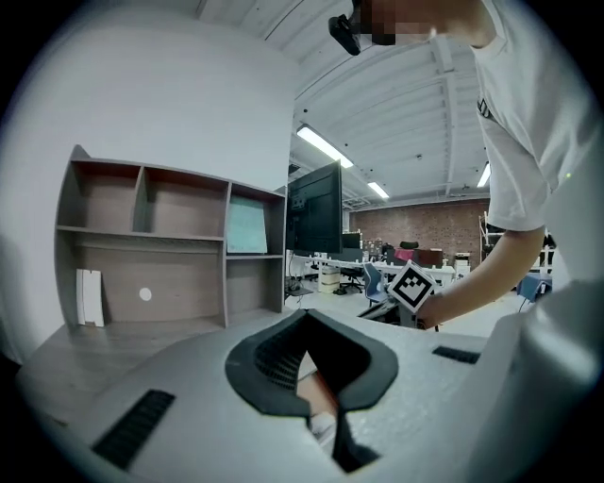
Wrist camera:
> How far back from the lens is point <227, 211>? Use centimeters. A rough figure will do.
Its depth is about 47 centimeters.
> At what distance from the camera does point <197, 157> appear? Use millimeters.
Point <197, 157> sits about 478 millimeters away.
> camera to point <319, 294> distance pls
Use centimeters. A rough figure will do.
Close to 288 centimeters.
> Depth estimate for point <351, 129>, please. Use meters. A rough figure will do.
The depth is 1.92 meters.
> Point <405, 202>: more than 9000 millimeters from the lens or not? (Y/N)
N
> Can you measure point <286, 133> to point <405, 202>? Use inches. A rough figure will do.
Best guess: 192 inches.
